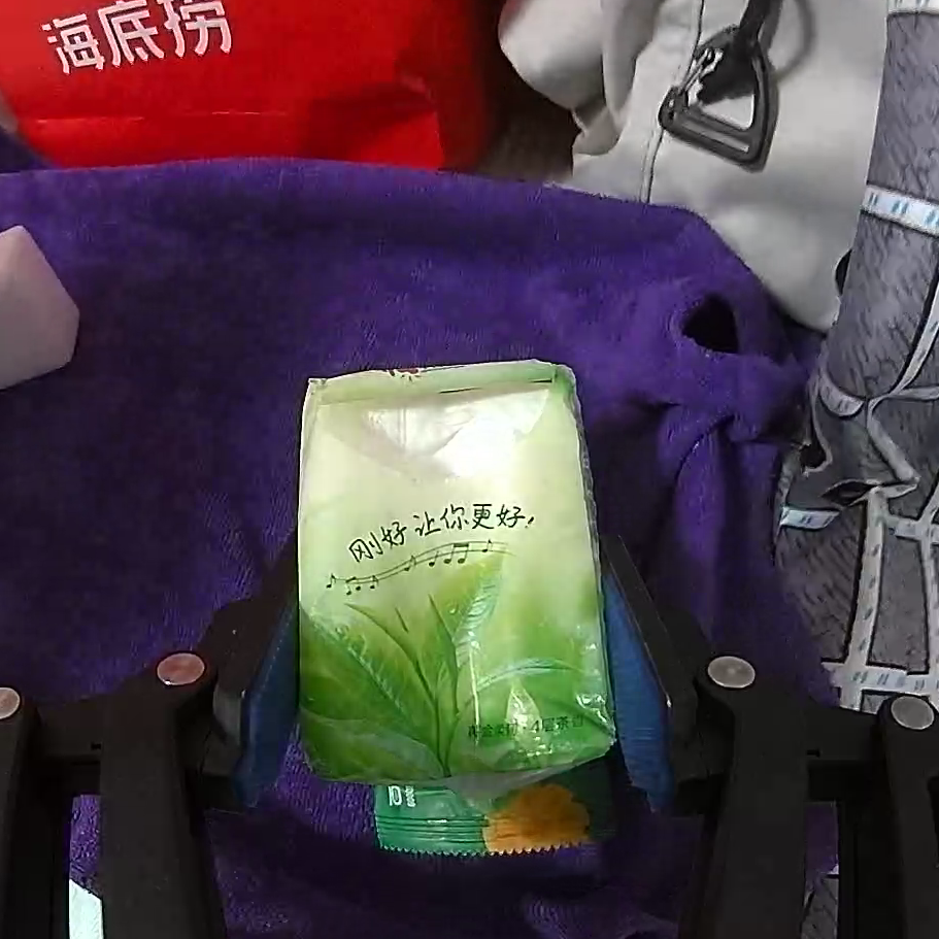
Q1. Horizontally, relative to the purple towel located at 44,534, is the light green tissue pack located at 451,599 left or right in the picture?
A) left
B) right
A1. B

Q2. Quick check: is the light green tissue pack located at 451,599 narrow enough for fingers that open to 2.4 cm?
A) Yes
B) No
A2. B

